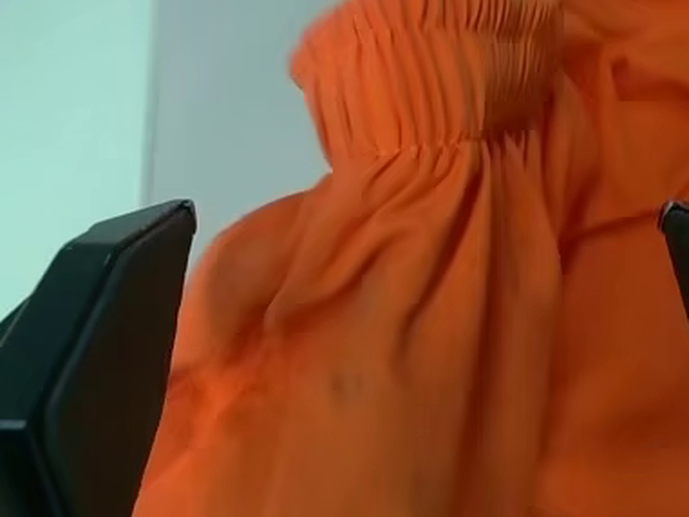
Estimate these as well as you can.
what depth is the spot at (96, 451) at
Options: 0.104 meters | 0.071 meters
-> 0.071 meters
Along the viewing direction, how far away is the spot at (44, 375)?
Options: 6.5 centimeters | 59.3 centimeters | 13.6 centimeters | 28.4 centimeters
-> 6.5 centimeters
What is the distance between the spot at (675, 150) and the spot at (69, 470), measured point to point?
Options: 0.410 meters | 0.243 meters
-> 0.243 meters
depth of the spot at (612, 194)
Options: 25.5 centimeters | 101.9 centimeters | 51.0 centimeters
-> 25.5 centimeters
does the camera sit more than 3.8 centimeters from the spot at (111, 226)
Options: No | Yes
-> Yes
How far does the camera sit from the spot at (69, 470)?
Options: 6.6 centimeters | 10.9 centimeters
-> 6.6 centimeters
